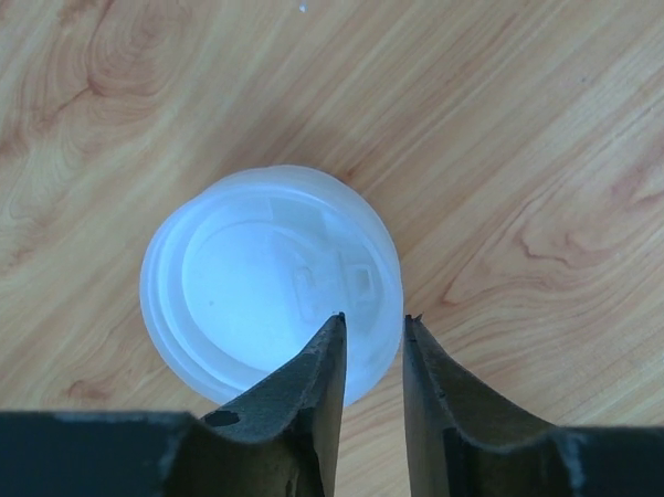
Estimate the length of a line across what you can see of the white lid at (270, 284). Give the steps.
Physical size ≈ 9.1 cm
Opposite edges: (140, 284), (400, 284)
Size in the image = 400 − 140 = 260 px
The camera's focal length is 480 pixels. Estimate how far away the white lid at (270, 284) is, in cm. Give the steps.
Depth = focal length × physical size / size in the image = 480 × 9.1 / 260 = 16.8 cm
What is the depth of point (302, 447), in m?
0.06
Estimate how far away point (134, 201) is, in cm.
22.1
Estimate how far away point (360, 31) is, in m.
0.18
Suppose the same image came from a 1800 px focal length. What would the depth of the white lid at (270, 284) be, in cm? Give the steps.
Depth = focal length × physical size / size in the image = 1800 × 9.1 / 260 = 63.0 cm
